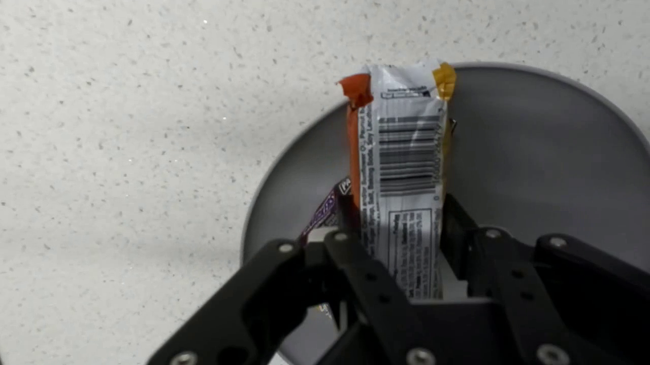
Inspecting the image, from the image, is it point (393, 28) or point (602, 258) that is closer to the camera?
point (602, 258)

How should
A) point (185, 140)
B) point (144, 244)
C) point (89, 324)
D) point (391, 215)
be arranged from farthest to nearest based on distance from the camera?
point (89, 324)
point (144, 244)
point (185, 140)
point (391, 215)

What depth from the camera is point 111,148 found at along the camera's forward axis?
0.22 meters

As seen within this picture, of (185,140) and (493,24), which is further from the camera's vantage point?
(185,140)

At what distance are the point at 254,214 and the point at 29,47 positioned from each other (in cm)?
15.2

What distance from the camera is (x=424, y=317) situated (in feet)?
0.29

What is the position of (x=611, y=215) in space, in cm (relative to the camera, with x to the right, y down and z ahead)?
(17.6, 2.3, 23.0)

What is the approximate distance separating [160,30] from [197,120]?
51 mm

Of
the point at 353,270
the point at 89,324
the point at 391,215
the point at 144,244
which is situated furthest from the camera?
the point at 89,324

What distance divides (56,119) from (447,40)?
227mm

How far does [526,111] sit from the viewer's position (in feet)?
0.68

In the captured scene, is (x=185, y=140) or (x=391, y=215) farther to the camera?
(x=185, y=140)

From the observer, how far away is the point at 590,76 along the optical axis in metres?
0.20

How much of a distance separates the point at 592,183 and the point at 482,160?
68 millimetres

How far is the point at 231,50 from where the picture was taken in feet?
0.66

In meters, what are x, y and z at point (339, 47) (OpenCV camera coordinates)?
(0.006, -0.070, 0.199)

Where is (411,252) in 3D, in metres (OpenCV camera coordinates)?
(0.034, 0.031, 0.153)

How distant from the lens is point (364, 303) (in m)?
0.09

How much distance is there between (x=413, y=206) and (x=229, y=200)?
13.2 cm

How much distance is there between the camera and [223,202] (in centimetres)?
23.8

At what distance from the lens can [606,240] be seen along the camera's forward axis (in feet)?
0.79

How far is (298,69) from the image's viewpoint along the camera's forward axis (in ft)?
0.67

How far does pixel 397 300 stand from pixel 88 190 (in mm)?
226
